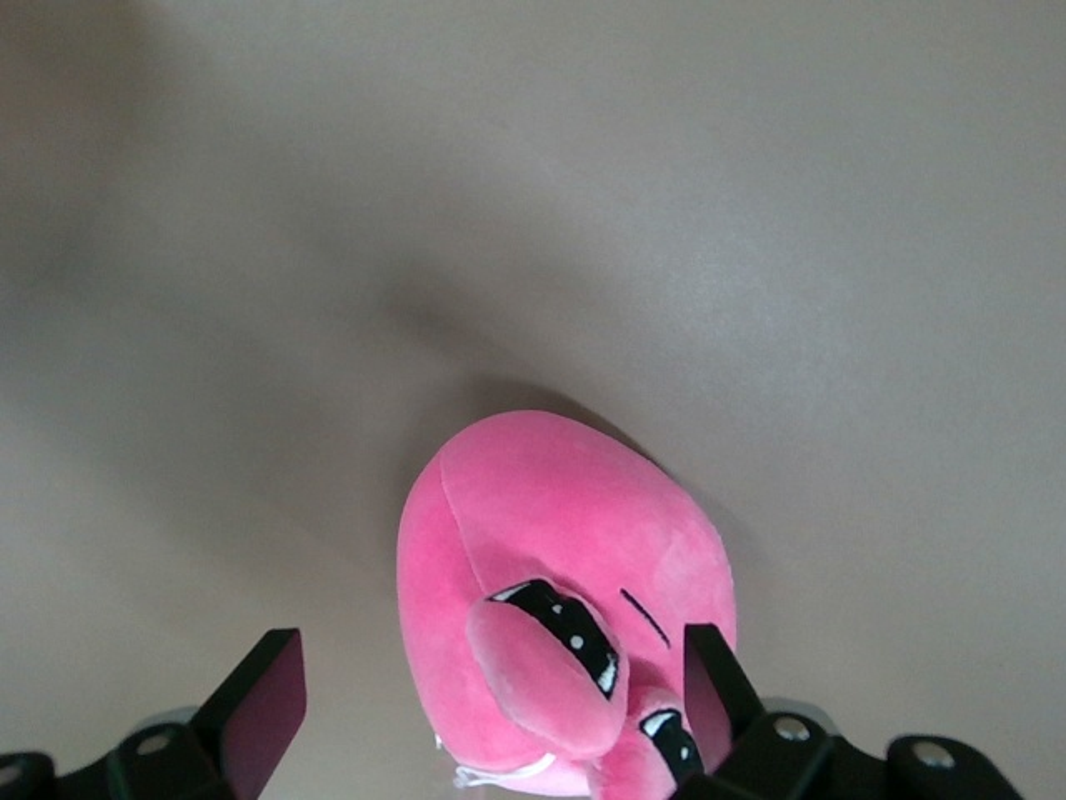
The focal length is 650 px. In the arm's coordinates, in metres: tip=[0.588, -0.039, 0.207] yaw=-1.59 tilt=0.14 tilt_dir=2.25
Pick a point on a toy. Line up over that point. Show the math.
Toy: at (533, 534)
Spot straight below the gripper: (534, 501)
Offset right in the image: about 0.000 m
Offset up in the image: about -0.010 m
Image right, in the arm's axes = (cos(yaw), sin(yaw)) = (cos(-1.59), sin(-1.59)) = (-0.019, -1.000)
Image up, in the arm's axes = (-sin(yaw), cos(yaw)) = (1.000, -0.019)
Move = offset right * image right + offset up * image up = 0.000 * (-0.019, -1.000) + (-0.010) * (1.000, -0.019) = (-0.010, 0.000) m
New position = tip + move = (0.588, -0.039) + (-0.010, 0.000) = (0.578, -0.039) m
Length of the move = sqrt((-0.010)^2 + 0.000^2) = 0.010 m
Already lined up (within 0.02 m)? 0.010 < 0.02, so yes
